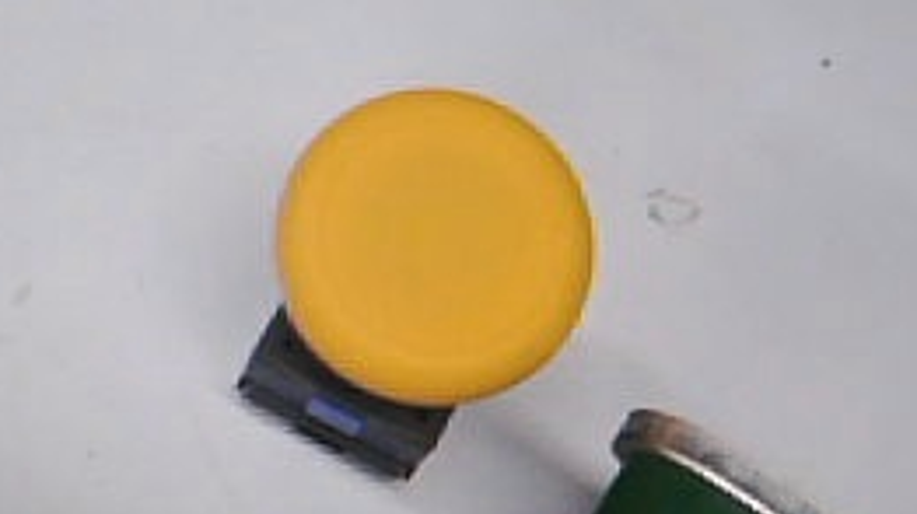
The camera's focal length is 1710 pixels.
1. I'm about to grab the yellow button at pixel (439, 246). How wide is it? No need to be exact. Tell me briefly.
4 centimetres
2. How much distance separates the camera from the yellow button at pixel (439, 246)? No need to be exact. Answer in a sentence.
I'd estimate 20 centimetres.
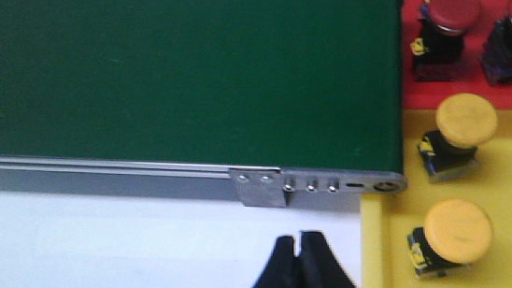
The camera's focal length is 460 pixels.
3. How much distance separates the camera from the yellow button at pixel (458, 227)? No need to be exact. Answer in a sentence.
I'd estimate 26 centimetres.
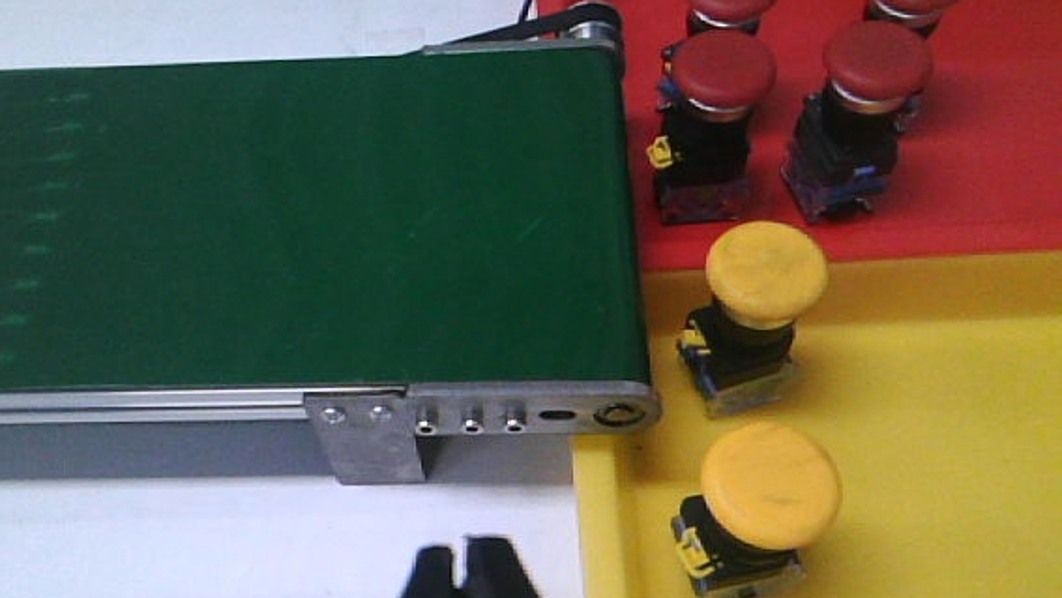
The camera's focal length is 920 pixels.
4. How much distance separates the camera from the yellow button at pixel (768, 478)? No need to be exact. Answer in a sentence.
I'd estimate 26 centimetres.
